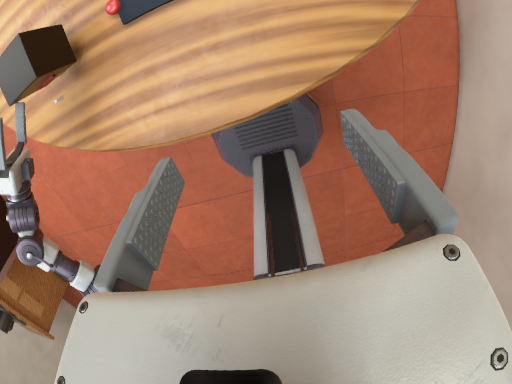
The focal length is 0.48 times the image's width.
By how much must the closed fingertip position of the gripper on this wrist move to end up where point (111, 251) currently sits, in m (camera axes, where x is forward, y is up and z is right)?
(-0.055, -0.051, -0.062)

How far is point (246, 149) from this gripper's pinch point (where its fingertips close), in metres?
1.015

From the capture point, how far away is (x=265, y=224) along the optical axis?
792 millimetres

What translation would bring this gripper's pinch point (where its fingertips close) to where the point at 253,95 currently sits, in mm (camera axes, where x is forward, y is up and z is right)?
(350, 180, -6)

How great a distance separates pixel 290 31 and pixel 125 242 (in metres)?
0.478

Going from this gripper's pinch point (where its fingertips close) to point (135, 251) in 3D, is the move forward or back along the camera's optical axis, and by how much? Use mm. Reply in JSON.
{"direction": "back", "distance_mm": 48}

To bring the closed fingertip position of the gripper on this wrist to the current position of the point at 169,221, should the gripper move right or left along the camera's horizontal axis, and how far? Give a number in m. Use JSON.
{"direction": "left", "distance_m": 0.048}

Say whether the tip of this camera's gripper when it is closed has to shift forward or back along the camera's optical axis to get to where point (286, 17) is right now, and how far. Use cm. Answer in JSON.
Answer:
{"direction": "forward", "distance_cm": 24.5}

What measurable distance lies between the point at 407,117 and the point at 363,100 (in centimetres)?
34.5

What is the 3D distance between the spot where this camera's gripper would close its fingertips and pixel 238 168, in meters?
1.072

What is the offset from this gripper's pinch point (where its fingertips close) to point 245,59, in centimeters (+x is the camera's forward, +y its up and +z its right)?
(30.0, 24.2, -2.2)

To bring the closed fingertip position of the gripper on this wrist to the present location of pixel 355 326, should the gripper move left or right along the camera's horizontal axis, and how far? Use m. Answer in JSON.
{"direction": "right", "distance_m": 0.017}

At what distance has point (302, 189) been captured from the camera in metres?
0.888

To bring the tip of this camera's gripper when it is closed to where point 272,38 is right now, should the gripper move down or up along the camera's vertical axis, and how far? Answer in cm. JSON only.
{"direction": "up", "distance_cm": 27.8}

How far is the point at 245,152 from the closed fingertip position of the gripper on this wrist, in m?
1.023

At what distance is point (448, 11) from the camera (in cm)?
81.4

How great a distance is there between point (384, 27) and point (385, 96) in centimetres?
96.4

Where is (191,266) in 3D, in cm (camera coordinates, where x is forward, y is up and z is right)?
(217.5, -70.2, -60.8)

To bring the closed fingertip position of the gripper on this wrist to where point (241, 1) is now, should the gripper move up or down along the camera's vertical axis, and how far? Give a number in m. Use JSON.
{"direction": "up", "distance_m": 0.338}

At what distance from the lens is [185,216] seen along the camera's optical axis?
1.761m
